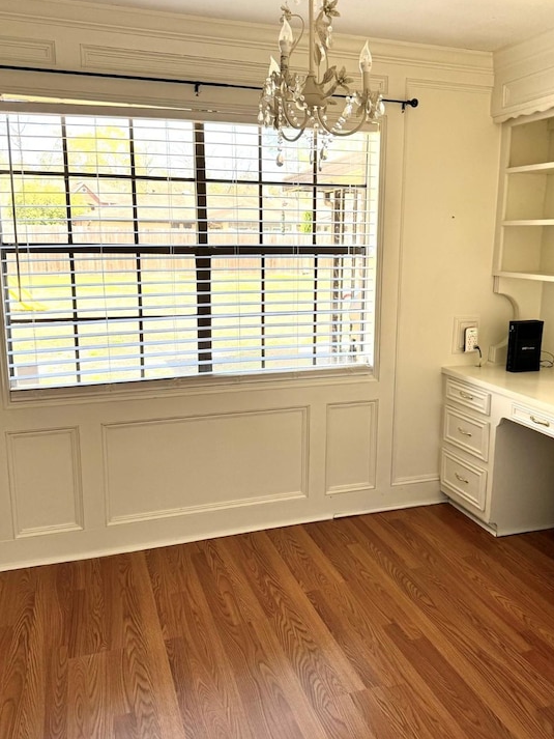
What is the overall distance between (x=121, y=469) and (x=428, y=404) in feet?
5.94

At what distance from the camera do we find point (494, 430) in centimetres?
313

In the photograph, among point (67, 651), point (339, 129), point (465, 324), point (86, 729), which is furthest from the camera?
point (465, 324)

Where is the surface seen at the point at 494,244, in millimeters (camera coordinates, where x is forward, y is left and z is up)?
(3452, -1305, 752)

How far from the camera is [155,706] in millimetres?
2106

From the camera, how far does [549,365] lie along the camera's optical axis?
3476 mm

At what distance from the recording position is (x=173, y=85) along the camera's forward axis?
282 cm

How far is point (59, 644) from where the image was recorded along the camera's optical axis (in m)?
2.44

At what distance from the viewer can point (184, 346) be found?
3.08 m

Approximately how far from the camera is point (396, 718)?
2025 mm

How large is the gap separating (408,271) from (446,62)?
115 cm

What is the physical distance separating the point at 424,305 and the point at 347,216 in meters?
0.69

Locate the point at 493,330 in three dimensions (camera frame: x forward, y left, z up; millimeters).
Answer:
(3569, -1337, 244)

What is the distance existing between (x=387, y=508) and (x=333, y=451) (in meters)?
0.53

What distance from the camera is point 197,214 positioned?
298cm

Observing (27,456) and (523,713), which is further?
(27,456)

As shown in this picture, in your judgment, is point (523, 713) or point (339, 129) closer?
point (339, 129)

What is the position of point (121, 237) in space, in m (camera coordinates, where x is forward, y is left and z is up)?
(2.89, 0.76, 0.65)

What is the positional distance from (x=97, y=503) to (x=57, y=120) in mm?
1867

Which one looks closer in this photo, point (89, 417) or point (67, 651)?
point (67, 651)

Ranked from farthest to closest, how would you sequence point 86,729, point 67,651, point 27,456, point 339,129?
point 27,456 > point 67,651 > point 86,729 > point 339,129

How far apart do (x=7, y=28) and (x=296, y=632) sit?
287cm

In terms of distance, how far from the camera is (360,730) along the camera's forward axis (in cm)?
198
